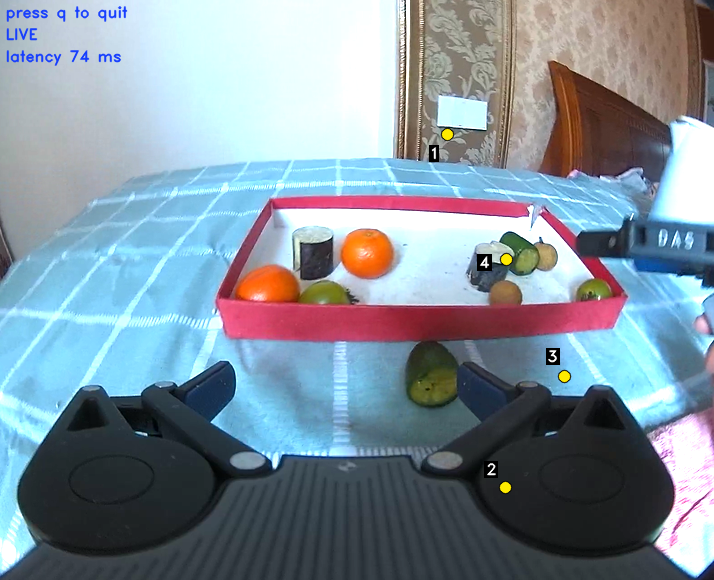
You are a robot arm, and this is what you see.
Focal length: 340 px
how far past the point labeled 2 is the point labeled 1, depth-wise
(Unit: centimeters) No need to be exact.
80 centimetres
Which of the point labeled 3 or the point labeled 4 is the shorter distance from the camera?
the point labeled 3
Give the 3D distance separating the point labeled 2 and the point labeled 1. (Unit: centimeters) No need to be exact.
95 centimetres
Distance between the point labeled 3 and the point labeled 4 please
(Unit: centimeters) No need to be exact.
11 centimetres
